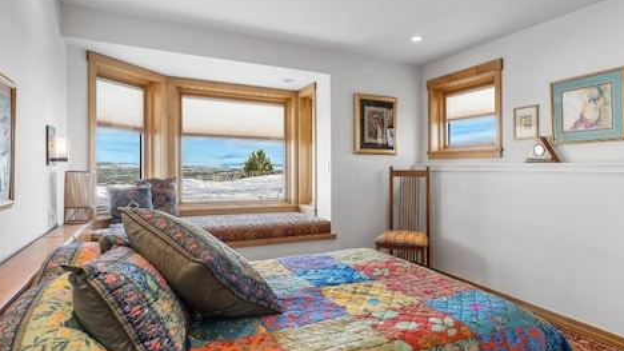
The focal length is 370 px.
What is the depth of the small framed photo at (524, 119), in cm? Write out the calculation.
Opposite edges: (526, 105), (526, 139)
Physical size ≈ 30.8 cm
Size in the image = 139 − 105 = 34 px
Depth = focal length × physical size ÷ size in the image = 370 × 30.8 ÷ 34 = 335.2 cm
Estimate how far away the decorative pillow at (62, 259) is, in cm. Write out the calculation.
Opposite edges: (33, 280), (99, 247)
Physical size ≈ 29.7 cm
Size in the image = √((99 − 33)² + (280 − 247)²) = 74 px
Depth = focal length × physical size ÷ size in the image = 370 × 29.7 ÷ 74 = 148.5 cm
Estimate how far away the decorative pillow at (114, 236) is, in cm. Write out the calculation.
Opposite edges: (98, 241), (126, 235)
Physical size ≈ 11.6 cm
Size in the image = √((126 − 98)² + (241 − 235)²) = 29 px
Depth = focal length × physical size ÷ size in the image = 370 × 11.6 ÷ 29 = 148.0 cm
